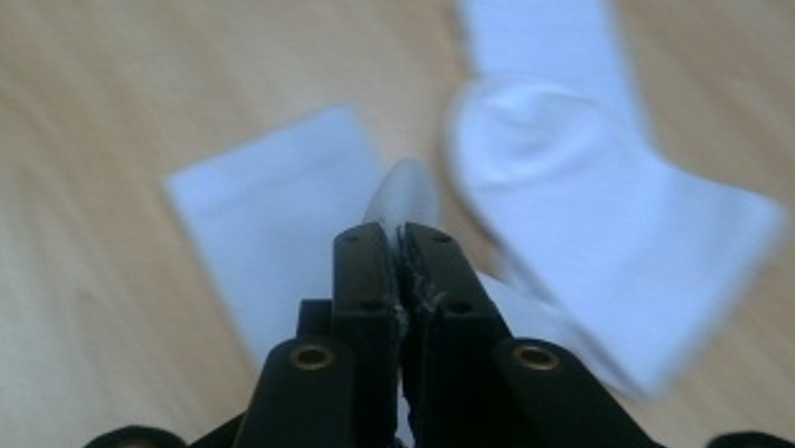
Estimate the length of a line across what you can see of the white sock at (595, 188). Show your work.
Actual size ≈ 14.5 cm
Edges: (471, 39), (713, 328)
Apparent size = √((713 - 471)² + (328 - 39)²) = 377 px
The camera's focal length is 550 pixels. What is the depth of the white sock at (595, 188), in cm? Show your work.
Depth = focal length × actual size / apparent size = 550 × 14.5 / 377 = 21.2 cm
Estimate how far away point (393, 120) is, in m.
0.212
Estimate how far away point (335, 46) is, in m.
0.221
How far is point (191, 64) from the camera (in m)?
0.209
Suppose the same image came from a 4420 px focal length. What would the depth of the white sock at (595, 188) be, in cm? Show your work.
Depth = focal length × actual size / apparent size = 4420 × 14.5 / 377 = 170.0 cm
